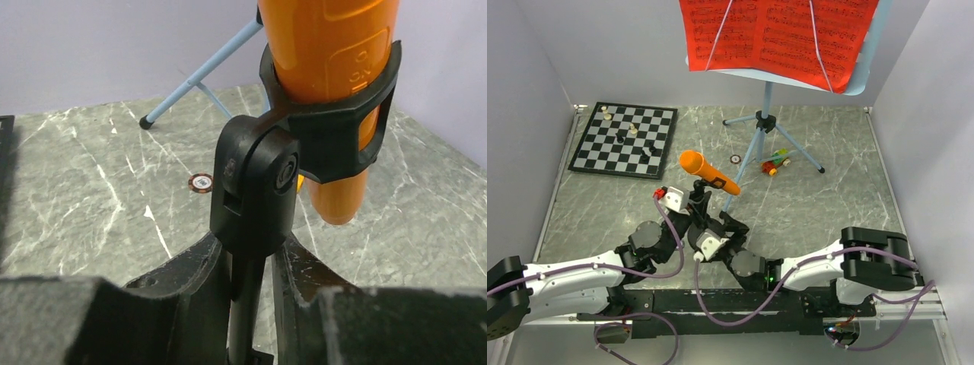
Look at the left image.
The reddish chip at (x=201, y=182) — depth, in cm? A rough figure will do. 49
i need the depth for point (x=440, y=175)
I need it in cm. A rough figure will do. 57
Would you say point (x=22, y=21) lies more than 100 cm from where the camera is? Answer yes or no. no
